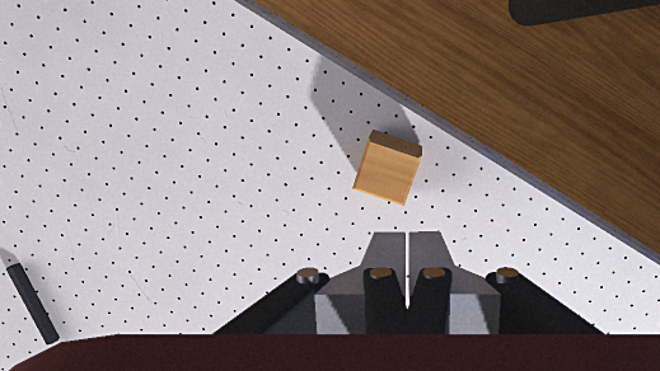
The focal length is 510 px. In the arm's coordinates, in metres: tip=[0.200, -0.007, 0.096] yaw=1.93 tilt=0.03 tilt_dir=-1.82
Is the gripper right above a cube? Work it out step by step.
Cube: at (388, 168)
Spot straight below the gripper: (412, 176)
Gap right in the picture: about -0.011 m
Gap up in the picture: about 0.004 m
Picture right, in the arm's axes = (cos(yaw), sin(yaw)) = (cos(1.93), sin(1.93)) = (-0.352, 0.936)
Picture up, in the arm's axes = (-sin(yaw), cos(yaw)) = (-0.936, -0.352)
Move = gap right * picture right + gap up * picture up = -0.011 * (-0.352, 0.936) + 0.004 * (-0.936, -0.352) = (0.000, -0.012) m
Goal = tip + move = (0.200, -0.007) + (0.000, -0.012) = (0.200, -0.019) m
Length of the move = sqrt(0.000^2 + (-0.012)^2) = 0.012 m
Lined up (within 0.02 m)? 0.012 < 0.02, so yes
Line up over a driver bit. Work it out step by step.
Driver bit: at (32, 303)
Spot straight below the gripper: (412, 176)
Gap right in the picture: about -0.199 m
Gap up in the picture: about -0.072 m
Picture right, in the arm's axes = (cos(yaw), sin(yaw)) = (cos(1.93), sin(1.93)) = (-0.352, 0.936)
Picture up, in the arm's axes = (-sin(yaw), cos(yaw)) = (-0.936, -0.352)
Move = gap right * picture right + gap up * picture up = -0.199 * (-0.352, 0.936) + (-0.072) * (-0.936, -0.352) = (0.137, -0.161) m
Goal = tip + move = (0.200, -0.007) + (0.137, -0.161) = (0.337, -0.168) m
Length of the move = sqrt(0.137^2 + (-0.161)^2) = 0.211 m
Lined up to begin with (within 0.02 m)? 0.211 >= 0.02, so no
